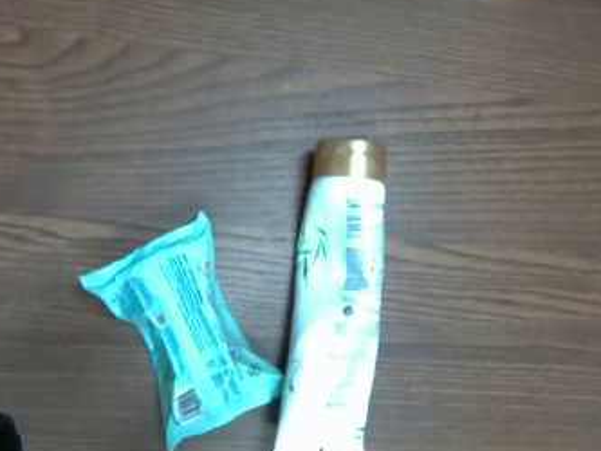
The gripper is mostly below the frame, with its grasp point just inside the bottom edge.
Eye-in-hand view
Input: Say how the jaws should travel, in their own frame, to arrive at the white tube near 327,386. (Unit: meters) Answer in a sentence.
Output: It's 0.005 m to the right, 0.169 m down and 0.217 m forward in the gripper's frame.
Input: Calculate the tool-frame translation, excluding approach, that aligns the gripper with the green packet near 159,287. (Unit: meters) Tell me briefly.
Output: Move 0.095 m to the left and 0.107 m down.
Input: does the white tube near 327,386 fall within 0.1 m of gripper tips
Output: no
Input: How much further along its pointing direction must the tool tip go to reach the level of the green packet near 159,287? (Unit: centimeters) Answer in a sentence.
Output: Ignoring sideways offset, the green packet near 159,287 is ahead of the fingertips along the gripper's pointing direction by 23.2 cm.
